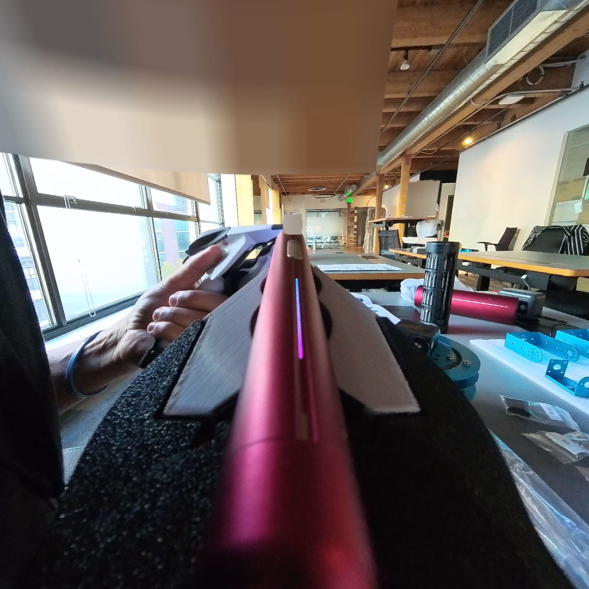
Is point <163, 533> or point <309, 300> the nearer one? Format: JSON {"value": "point <163, 533>"}
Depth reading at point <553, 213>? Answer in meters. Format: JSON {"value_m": 4.12}
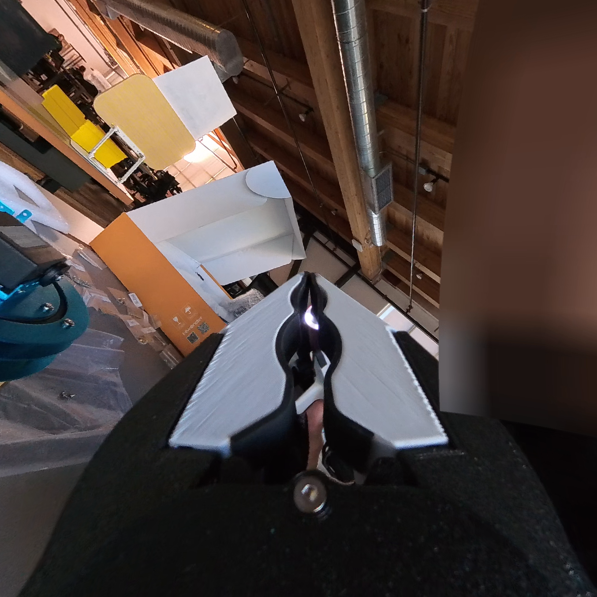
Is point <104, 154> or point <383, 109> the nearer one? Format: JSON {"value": "point <104, 154>"}
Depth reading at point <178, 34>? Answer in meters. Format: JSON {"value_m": 4.54}
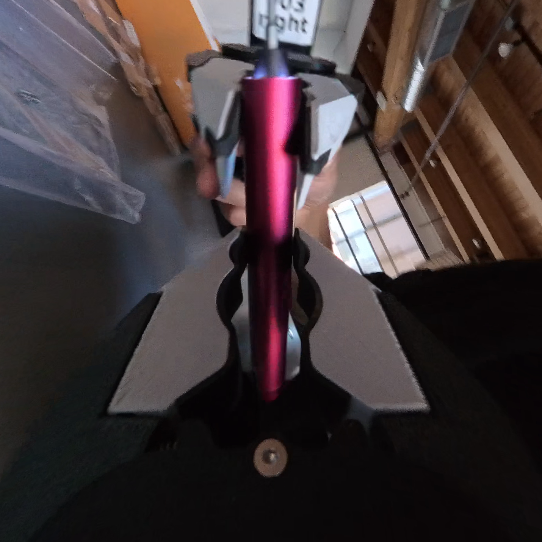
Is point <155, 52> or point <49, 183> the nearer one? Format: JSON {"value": "point <49, 183>"}
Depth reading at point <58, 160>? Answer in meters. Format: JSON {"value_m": 0.16}
